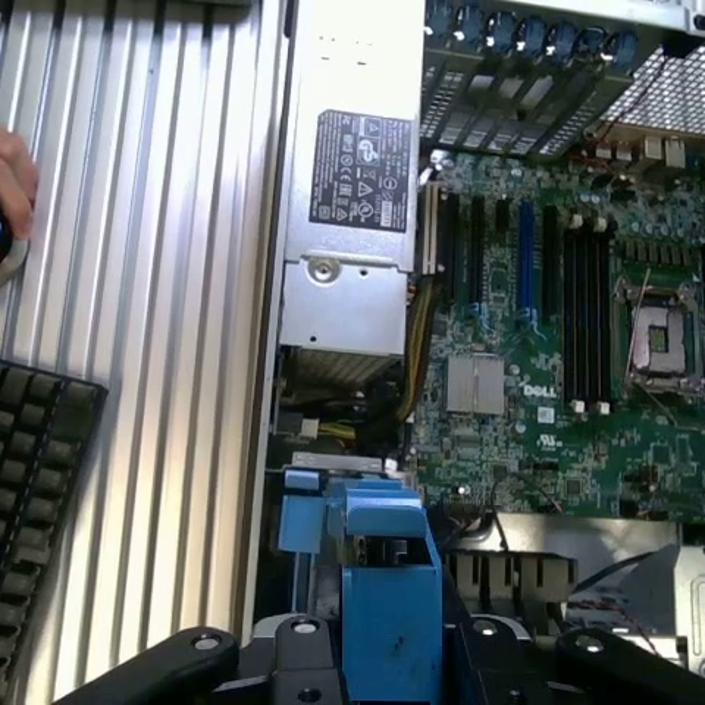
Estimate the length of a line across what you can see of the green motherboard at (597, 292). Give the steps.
Physical span ≈ 28.4 cm
Opposite edges: (584, 514), (605, 165)
Span in pixels = √((605 − 584)² + (514 − 165)²) = 350 px
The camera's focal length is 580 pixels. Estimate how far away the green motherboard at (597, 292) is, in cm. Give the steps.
Distance = focal length × physical span / span in pixels = 580 × 28.4 / 350 = 47.1 cm
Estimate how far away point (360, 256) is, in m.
0.29
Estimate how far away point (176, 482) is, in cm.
42.6
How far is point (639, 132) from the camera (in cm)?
45.6
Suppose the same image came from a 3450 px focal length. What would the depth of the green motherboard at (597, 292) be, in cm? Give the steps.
Distance = focal length × physical span / span in pixels = 3450 × 28.4 / 350 = 279.9 cm
